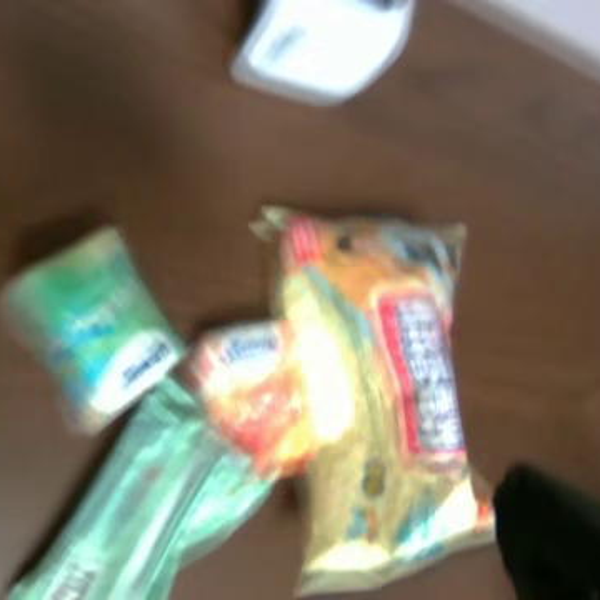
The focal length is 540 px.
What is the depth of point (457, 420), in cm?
26.2
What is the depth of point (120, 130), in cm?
29.3
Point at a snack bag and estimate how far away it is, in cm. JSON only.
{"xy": [79, 309], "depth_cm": 23.1}
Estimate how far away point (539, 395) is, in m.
0.41
